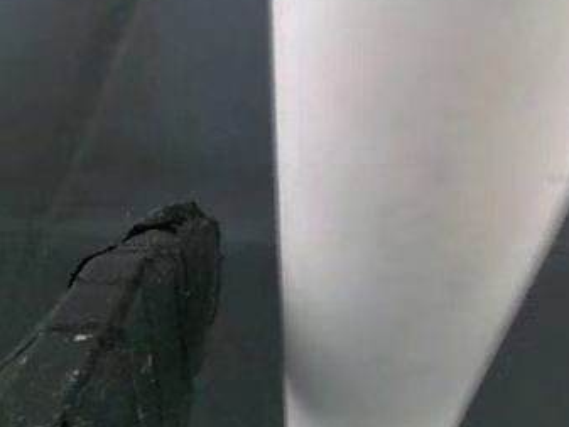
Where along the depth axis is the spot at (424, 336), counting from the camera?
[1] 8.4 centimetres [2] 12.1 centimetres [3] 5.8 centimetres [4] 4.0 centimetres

[1] 8.4 centimetres

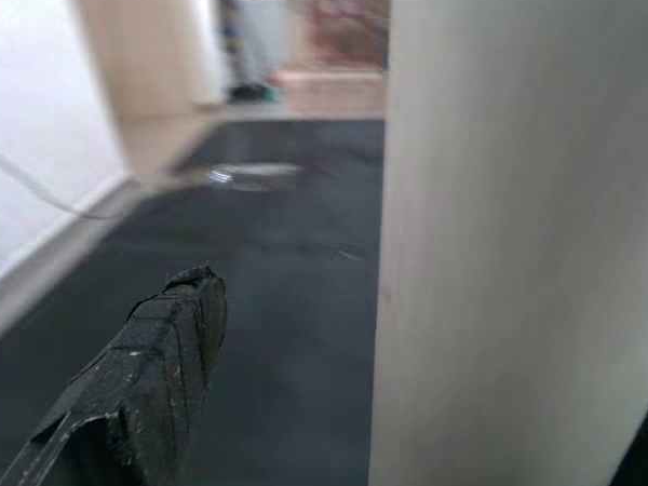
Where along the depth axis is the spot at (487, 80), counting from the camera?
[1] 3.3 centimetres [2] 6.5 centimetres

[1] 3.3 centimetres

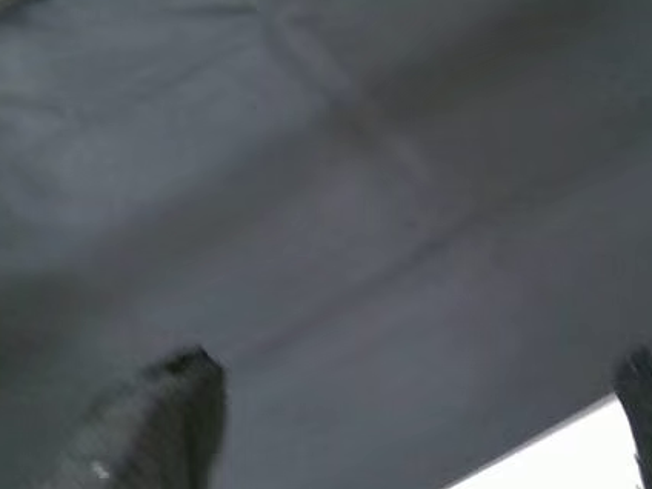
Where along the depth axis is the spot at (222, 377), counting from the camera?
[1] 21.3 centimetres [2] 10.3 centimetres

[2] 10.3 centimetres

